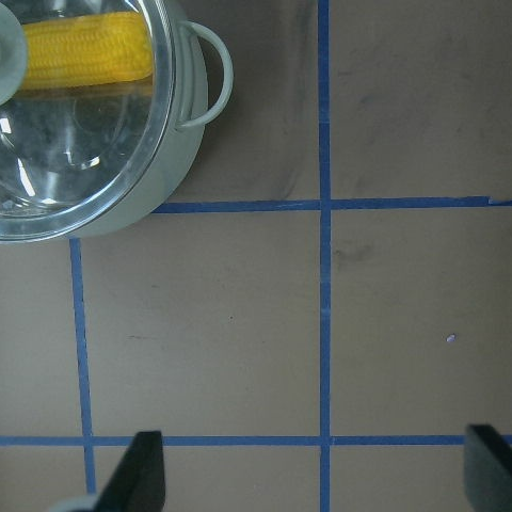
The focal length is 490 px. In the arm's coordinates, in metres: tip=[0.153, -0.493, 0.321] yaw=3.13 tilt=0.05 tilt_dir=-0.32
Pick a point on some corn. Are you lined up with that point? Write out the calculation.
Corn: at (96, 48)
Going straight down, the gripper lands at: (301, 289)
Offset right in the picture ≈ -0.149 m
Offset up in the picture ≈ 0.197 m
Picture right, in the arm's axes = (cos(yaw), sin(yaw)) = (cos(3.13), sin(3.13)) = (-1.000, 0.012)
Picture up, in the arm's axes = (-sin(yaw), cos(yaw)) = (-0.012, -1.000)
Move = offset right × picture right + offset up × picture up = -0.149 × (-1.000, 0.012) + 0.197 × (-0.012, -1.000) = (0.147, -0.199) m
New position = tip + move = (0.153, -0.493) + (0.147, -0.199) = (0.300, -0.692) m
Length of the move = √(0.147² + (-0.199)²) = 0.247 m
Lined up (within 0.02 m)? 0.247 ≥ 0.02, so no
